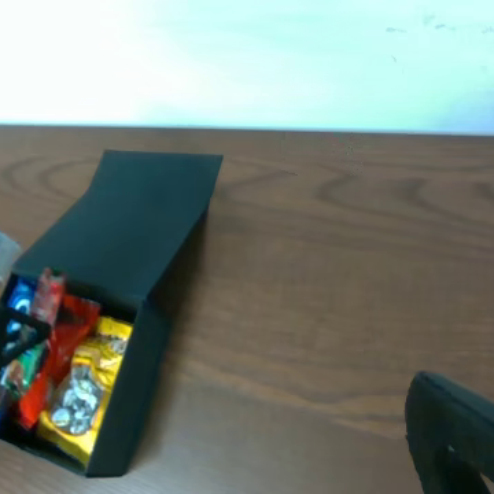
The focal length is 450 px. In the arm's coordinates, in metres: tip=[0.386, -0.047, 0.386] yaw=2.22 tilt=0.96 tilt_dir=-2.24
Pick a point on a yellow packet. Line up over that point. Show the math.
Yellow packet: pixel (70, 420)
Going straight down, the gripper lands at: (324, 466)
Gap right in the image ≈ -0.255 m
Gap up in the image ≈ 0.043 m
Image right, in the arm's axes = (cos(yaw), sin(yaw)) = (cos(2.22), sin(2.22)) = (-0.605, 0.797)
Image up, in the arm's axes = (-sin(yaw), cos(yaw)) = (-0.797, -0.605)
Move = gap right × image right + gap up × image up = -0.255 × (-0.605, 0.797) + 0.043 × (-0.797, -0.605) = (0.120, -0.229) m
New position = tip + move = (0.386, -0.047) + (0.120, -0.229) = (0.506, -0.276) m
Length of the move = √(0.120² + (-0.229)²) = 0.259 m
Lined up already (within 0.02 m)? 0.259 ≥ 0.02, so no
